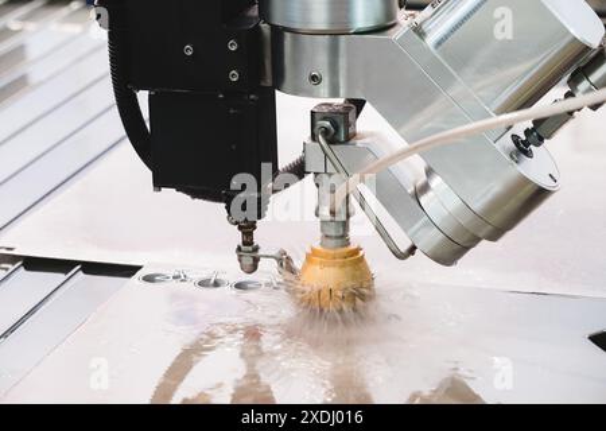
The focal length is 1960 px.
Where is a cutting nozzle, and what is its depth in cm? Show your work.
Position in the image: (335, 280)
Endpoints: (298, 286), (372, 275)
Span in pixels = √((372 - 298)² + (286 - 275)²) = 75 px
Real span ≈ 7.0 cm
Distance from the camera = focal length × real span / span in pixels = 1960 × 7.0 / 75 = 182.9 cm
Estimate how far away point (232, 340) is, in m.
1.826
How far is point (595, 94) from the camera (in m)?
1.661
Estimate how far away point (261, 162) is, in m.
1.788
